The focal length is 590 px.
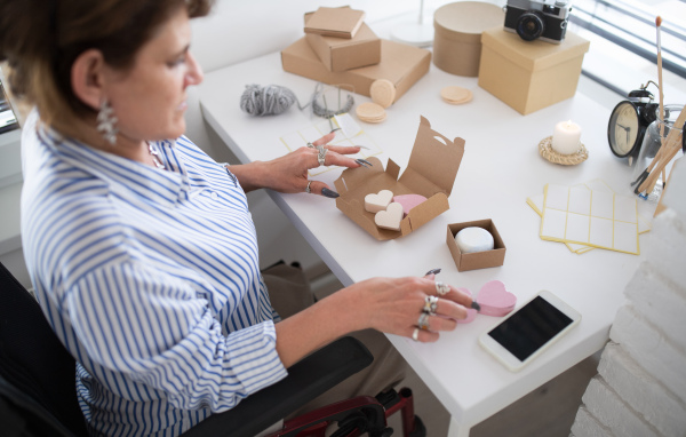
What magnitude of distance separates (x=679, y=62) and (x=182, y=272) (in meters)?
1.36

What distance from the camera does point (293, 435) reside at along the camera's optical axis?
994 mm

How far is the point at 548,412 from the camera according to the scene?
1.54 m

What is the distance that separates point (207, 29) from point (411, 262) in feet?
2.93

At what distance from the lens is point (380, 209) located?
1.10 m

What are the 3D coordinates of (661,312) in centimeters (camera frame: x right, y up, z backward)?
(46, -14, -85)

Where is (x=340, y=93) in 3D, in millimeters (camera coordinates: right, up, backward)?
(-7, 309, -1460)

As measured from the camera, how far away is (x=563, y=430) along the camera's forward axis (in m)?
1.50

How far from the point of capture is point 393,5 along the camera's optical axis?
70.4 inches

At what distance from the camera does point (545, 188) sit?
116 centimetres

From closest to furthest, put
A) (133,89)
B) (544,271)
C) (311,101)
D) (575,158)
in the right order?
(133,89), (544,271), (575,158), (311,101)

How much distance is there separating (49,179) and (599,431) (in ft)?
3.37

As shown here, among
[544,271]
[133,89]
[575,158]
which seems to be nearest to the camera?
[133,89]

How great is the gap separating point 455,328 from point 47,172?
2.07 ft

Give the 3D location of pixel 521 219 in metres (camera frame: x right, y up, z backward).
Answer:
(0.33, 0.00, -1.10)

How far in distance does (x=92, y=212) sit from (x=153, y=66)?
20 centimetres

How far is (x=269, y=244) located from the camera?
1.89 m

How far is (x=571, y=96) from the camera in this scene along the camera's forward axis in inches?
55.6

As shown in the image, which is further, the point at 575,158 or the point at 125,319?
the point at 575,158

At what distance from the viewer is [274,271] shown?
1387 millimetres

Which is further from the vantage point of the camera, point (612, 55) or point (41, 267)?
point (612, 55)

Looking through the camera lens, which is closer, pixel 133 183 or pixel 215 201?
pixel 133 183

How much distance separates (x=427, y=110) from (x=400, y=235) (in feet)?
1.46
